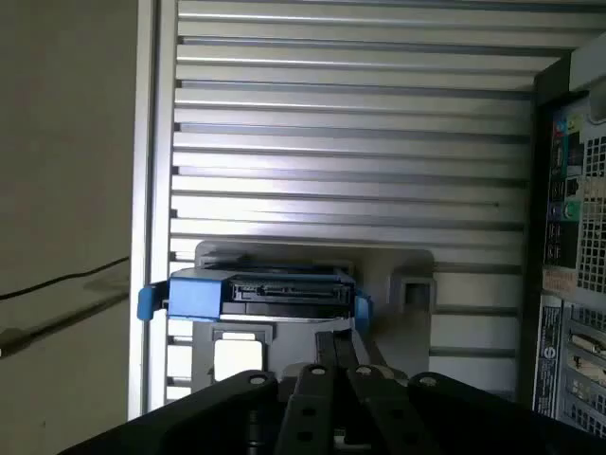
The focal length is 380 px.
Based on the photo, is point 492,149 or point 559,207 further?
point 492,149

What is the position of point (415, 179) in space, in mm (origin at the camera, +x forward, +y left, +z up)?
(342, -103, 49)

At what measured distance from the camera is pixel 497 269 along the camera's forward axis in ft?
1.124

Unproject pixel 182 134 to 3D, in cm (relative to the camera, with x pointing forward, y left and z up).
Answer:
(34.6, 11.1, 9.1)

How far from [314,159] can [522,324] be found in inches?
9.51

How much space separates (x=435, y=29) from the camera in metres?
0.338

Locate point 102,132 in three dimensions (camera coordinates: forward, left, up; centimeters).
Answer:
(114.6, 61.5, 31.0)

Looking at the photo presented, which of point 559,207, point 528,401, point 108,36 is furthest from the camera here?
point 108,36

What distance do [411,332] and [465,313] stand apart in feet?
0.174

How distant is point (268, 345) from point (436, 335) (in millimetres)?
153

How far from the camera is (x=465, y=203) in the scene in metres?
0.342

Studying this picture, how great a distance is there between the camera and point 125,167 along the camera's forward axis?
1.146 m

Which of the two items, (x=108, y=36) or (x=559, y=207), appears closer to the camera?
(x=559, y=207)

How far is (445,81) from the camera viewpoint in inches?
13.36

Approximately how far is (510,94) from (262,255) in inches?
10.58

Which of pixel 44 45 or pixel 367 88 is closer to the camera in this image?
pixel 367 88

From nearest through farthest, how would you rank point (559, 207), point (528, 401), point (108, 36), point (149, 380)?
point (559, 207), point (528, 401), point (149, 380), point (108, 36)

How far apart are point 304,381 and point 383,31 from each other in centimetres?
33.0

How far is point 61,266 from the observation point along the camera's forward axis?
115.8cm

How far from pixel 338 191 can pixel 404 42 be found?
149 millimetres

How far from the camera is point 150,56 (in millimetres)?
344

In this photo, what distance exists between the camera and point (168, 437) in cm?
8.4

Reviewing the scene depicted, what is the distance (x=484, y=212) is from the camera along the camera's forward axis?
13.46 inches
